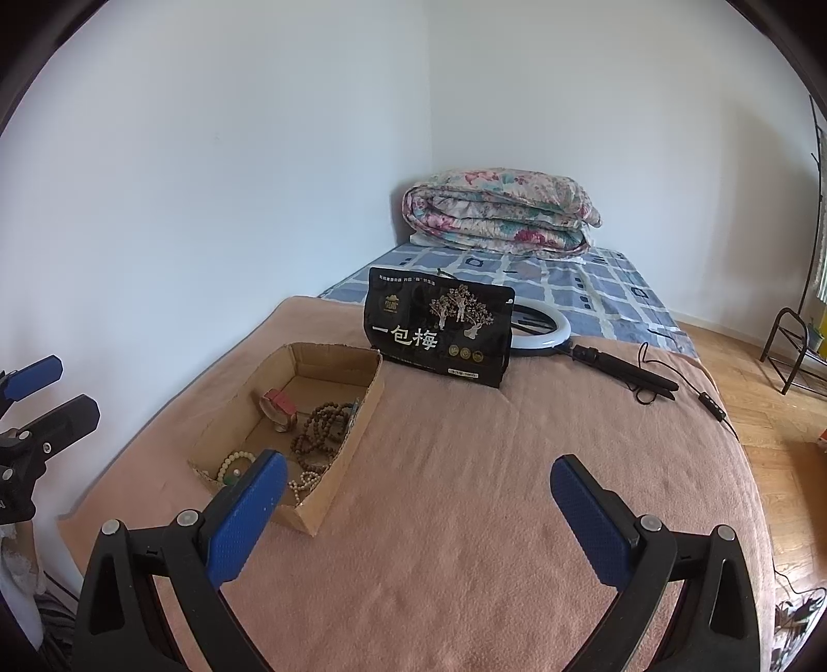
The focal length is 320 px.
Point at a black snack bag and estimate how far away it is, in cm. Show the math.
Pixel: (443, 325)
Edge pixels: (429, 370), (445, 277)
Apparent span = sqrt((445 - 429)^2 + (370 - 277)^2) = 94 px
Actual span: about 14.5 cm
Distance from the camera = focal length * actual span / apparent span = 320 * 14.5 / 94 = 49.4 cm
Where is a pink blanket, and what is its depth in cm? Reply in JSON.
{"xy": [443, 559], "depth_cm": 25.9}
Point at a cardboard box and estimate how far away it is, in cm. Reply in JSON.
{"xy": [314, 374], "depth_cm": 49.0}
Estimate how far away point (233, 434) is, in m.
0.362
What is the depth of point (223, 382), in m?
0.492
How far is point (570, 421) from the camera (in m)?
0.403
